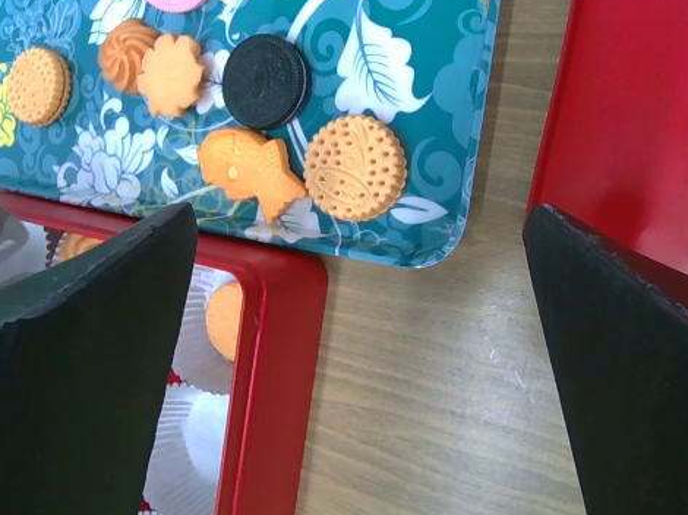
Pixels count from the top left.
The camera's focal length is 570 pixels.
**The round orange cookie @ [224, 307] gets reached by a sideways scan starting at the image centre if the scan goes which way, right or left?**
left

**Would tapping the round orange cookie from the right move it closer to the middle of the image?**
no

